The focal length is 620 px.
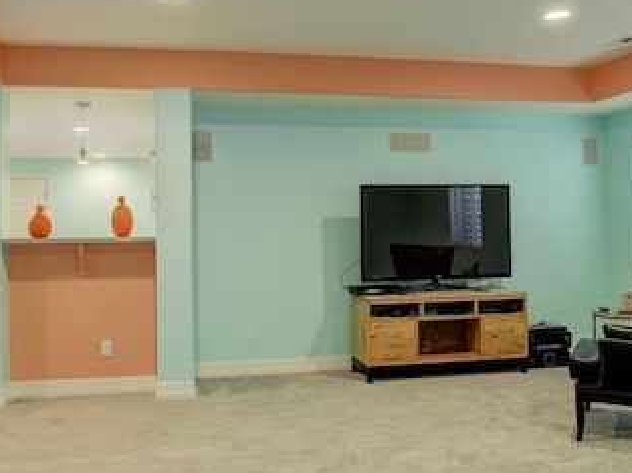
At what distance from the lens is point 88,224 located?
9240mm

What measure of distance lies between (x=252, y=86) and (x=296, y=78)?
353mm

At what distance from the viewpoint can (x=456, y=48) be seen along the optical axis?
4.82 meters

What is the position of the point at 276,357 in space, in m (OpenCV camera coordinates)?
(-0.35, 1.05, 5.39)

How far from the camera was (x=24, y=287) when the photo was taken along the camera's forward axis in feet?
15.4

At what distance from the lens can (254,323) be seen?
17.5 ft

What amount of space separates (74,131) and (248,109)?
245 cm

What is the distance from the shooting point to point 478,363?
17.5ft

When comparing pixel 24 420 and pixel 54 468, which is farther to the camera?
pixel 24 420

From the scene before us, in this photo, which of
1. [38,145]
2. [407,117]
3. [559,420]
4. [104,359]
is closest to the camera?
[559,420]

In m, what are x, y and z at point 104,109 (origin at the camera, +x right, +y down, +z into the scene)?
(-1.91, -1.14, 5.54)

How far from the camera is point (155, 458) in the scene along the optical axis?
332 centimetres

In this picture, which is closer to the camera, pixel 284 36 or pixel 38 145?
pixel 284 36

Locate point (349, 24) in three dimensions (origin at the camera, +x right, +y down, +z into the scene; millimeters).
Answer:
(221, -1421, 4196)

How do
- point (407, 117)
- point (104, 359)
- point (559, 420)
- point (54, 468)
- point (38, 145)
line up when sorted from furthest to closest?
1. point (38, 145)
2. point (407, 117)
3. point (104, 359)
4. point (559, 420)
5. point (54, 468)

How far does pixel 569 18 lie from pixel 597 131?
230 cm

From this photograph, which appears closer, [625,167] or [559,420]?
[559,420]

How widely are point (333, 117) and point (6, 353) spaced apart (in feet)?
10.8

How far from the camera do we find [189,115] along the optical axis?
15.2 ft

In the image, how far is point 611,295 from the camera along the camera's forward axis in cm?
613

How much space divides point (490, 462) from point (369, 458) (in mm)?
617

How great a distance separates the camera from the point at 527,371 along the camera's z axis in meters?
5.35

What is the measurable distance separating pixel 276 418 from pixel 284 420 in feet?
0.23
